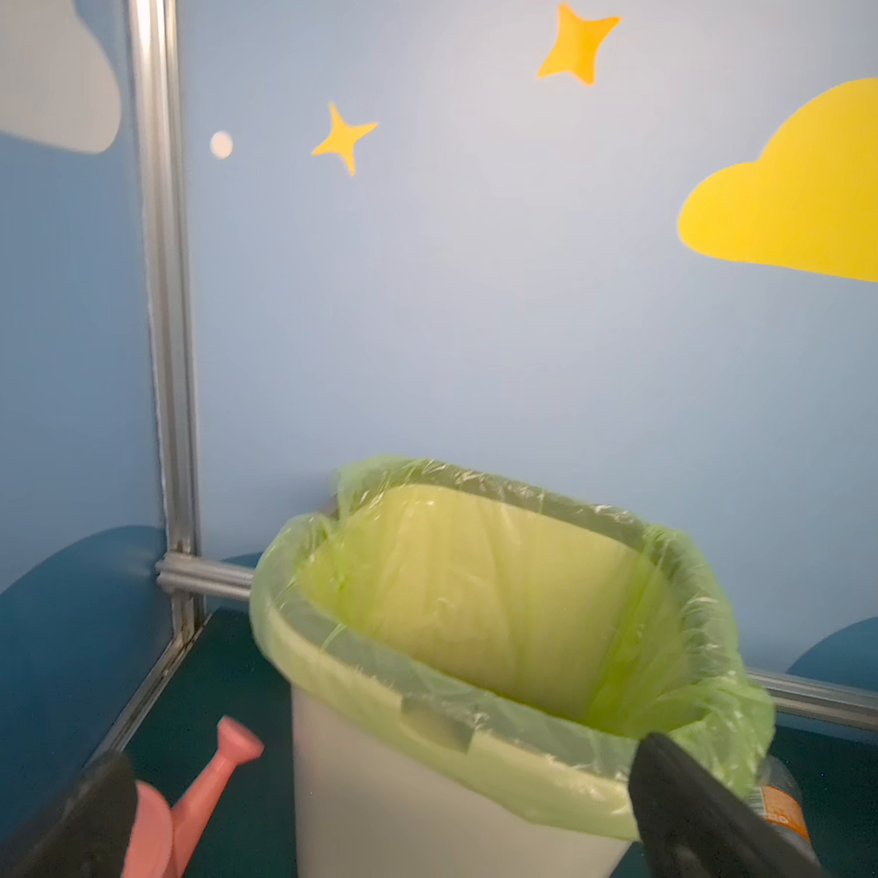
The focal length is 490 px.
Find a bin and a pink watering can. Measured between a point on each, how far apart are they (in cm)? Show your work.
Bin: at (489, 626), depth ≈ 43.9 cm
Pink watering can: at (167, 830), depth ≈ 32.9 cm
Offset in the image plane ≈ 25.9 cm
Depth offset = 43.9 − 32.9 = 11.0 cm
Distance = √(offset in the image plane² + depth offset²) = √(25.9² + 11.0²) = 28.1 cm
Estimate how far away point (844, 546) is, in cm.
52.3
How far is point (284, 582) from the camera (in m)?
0.26
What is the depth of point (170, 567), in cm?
59.8
